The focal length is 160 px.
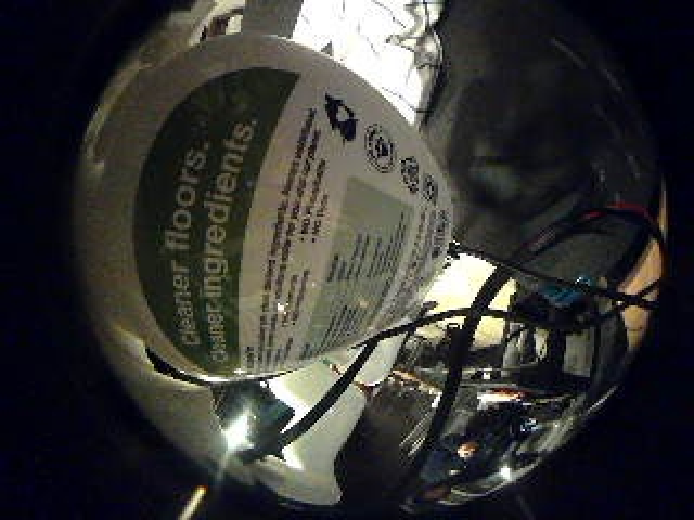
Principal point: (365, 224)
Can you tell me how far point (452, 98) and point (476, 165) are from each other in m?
0.084

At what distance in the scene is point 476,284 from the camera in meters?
1.231

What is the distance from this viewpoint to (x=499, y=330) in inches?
50.33

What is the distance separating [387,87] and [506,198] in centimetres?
19.3

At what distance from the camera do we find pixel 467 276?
1257 millimetres

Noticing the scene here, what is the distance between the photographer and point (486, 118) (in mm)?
135

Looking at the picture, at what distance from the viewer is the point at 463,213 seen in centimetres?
21.2

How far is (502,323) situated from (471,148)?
2.064 metres

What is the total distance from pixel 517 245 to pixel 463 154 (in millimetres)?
150

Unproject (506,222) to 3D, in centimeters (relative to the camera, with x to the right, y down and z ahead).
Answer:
(18.1, 0.3, 17.5)

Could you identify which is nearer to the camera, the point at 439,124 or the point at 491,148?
the point at 491,148

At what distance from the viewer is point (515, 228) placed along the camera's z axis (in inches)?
6.73

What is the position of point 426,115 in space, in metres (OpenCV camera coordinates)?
(0.070, -0.129, 0.175)

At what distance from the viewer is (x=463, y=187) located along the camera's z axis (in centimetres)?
19.4

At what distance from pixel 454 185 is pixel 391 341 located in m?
0.280

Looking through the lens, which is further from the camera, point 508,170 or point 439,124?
point 439,124

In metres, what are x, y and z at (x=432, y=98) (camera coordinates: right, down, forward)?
(0.075, -0.145, 0.158)

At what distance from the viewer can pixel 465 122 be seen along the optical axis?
152 mm

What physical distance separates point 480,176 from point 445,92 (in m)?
0.109

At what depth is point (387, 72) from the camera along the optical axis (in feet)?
0.452
